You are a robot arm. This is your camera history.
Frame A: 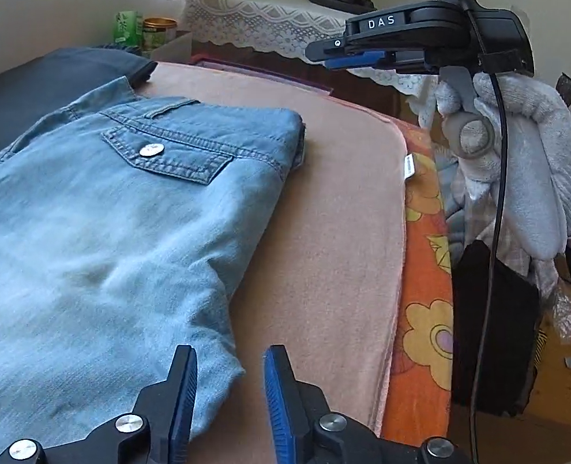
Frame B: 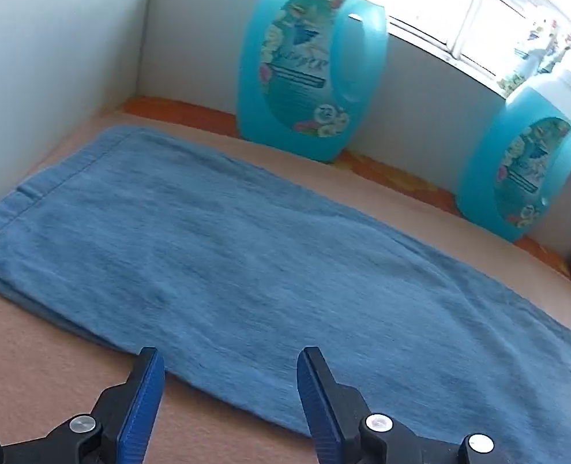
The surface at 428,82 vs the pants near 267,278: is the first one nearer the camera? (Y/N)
N.
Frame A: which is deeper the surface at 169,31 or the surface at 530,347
The surface at 169,31.
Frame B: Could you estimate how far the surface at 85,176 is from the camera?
Approximately 26.9 cm.
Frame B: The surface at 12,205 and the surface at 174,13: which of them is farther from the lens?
The surface at 174,13.
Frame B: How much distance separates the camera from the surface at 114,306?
Approximately 19.1 cm.
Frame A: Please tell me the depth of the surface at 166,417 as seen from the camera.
Approximately 7.3 cm.
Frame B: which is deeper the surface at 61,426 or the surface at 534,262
The surface at 534,262.
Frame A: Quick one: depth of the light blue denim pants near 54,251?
Approximately 19.1 cm.
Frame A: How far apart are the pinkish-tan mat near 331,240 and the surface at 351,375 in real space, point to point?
Approximately 10.3 cm.
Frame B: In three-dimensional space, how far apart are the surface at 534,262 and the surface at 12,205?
Approximately 67.8 cm.
